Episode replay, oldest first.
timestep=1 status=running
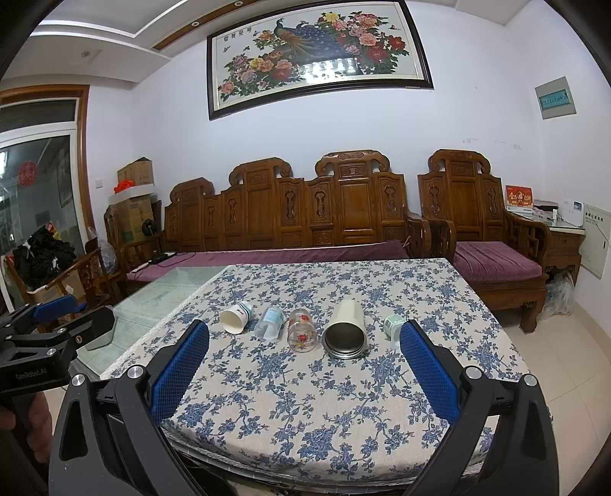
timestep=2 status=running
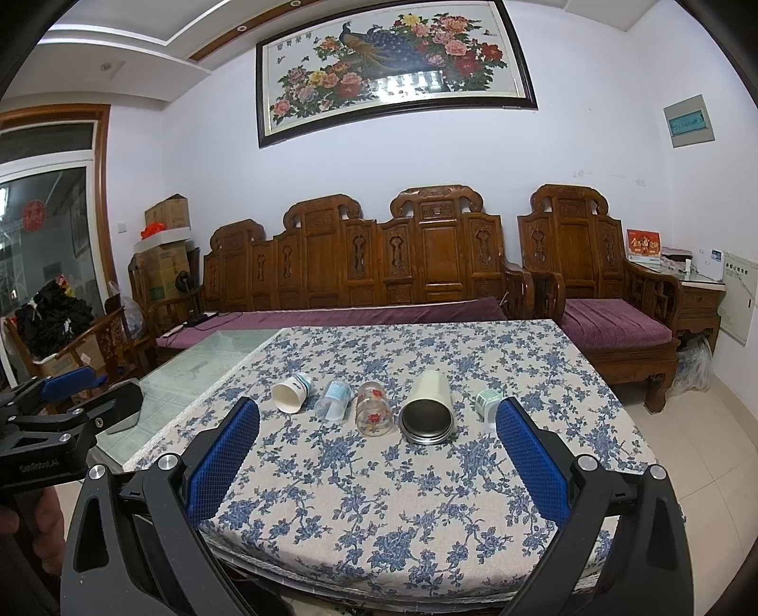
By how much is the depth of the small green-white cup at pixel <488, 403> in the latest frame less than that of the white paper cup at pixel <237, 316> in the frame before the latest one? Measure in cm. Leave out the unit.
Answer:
12.0
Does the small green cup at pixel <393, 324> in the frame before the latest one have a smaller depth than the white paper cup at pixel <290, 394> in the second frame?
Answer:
Yes
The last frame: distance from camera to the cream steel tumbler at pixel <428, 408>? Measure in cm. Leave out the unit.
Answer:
44.8
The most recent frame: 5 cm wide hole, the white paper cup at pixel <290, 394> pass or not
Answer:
No
